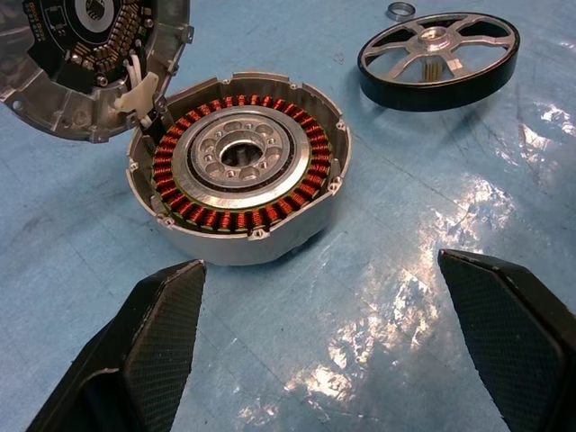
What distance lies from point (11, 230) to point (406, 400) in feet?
0.63

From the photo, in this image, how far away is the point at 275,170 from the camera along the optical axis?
0.15 m

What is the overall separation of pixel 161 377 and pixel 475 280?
0.07m

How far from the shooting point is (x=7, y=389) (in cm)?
13.6

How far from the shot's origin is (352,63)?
0.23 meters

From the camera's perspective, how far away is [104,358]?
0.200 feet

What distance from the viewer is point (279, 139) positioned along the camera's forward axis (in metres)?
0.16

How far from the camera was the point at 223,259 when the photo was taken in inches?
5.64

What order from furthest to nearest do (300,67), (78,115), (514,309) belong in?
(300,67), (78,115), (514,309)

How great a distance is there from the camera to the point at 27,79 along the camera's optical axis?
109mm

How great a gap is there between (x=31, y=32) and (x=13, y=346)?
0.12m

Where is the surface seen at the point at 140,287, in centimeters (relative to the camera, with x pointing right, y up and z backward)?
(-3.4, -1.6, -8.0)

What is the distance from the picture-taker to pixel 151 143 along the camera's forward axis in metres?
0.16

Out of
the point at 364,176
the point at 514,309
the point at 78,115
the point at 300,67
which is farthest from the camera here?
the point at 300,67

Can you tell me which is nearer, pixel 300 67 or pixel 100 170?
pixel 100 170

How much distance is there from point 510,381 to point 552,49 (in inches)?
10.08

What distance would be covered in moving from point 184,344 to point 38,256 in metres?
0.12

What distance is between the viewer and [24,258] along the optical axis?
0.16 metres

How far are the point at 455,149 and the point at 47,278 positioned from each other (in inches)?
8.39

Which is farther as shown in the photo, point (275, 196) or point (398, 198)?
point (398, 198)

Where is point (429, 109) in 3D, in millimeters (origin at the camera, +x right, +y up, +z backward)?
(76, 59, -192)

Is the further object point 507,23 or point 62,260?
point 507,23

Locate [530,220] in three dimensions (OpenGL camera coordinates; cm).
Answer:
(11.6, -0.1, -17.0)
